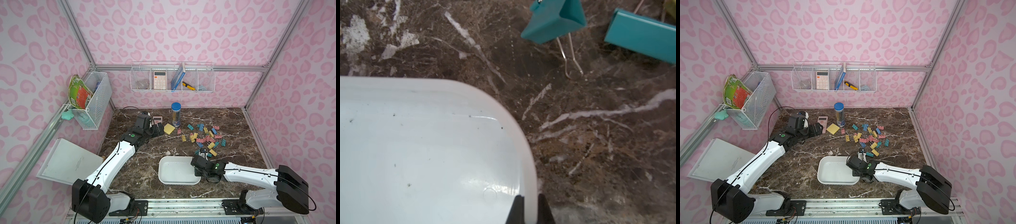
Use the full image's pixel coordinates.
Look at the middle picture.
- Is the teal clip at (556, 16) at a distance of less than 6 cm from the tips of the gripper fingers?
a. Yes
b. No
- b
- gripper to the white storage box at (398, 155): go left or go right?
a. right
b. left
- b
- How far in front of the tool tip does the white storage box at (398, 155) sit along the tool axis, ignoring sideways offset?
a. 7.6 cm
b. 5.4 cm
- b
